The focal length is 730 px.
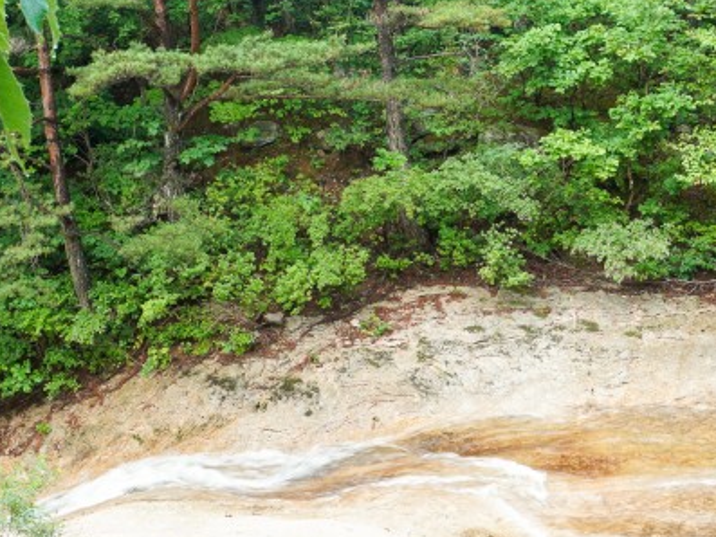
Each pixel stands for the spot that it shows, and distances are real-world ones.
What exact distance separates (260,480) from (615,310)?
4692 millimetres

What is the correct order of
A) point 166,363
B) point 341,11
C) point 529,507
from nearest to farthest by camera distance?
point 529,507 < point 166,363 < point 341,11

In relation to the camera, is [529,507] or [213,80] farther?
[213,80]

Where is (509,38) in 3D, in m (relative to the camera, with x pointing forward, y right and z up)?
(10.66, 2.21, 3.44)

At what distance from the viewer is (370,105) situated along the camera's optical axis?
11881mm

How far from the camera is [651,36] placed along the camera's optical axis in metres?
9.57

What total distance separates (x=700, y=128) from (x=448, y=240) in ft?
11.4

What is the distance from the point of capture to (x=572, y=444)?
24.2ft

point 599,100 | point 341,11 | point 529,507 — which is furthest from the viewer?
point 341,11

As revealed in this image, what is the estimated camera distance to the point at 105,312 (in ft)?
29.8

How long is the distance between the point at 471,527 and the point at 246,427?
2860 millimetres

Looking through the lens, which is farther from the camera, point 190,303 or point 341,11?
point 341,11

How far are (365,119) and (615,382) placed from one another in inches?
225

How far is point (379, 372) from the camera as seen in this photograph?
8571 mm

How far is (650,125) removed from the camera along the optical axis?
9.51 m

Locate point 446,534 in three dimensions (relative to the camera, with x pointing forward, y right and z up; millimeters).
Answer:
(6087, 642, -1977)

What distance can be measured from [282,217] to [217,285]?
1.45m

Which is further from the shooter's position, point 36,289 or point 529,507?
point 36,289

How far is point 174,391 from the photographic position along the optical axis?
869cm

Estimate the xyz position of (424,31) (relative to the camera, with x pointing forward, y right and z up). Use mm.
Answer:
(11086, 1015, 3719)

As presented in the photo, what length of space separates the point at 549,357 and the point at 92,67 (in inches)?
243

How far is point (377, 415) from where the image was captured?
26.5ft

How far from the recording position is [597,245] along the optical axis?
926 centimetres
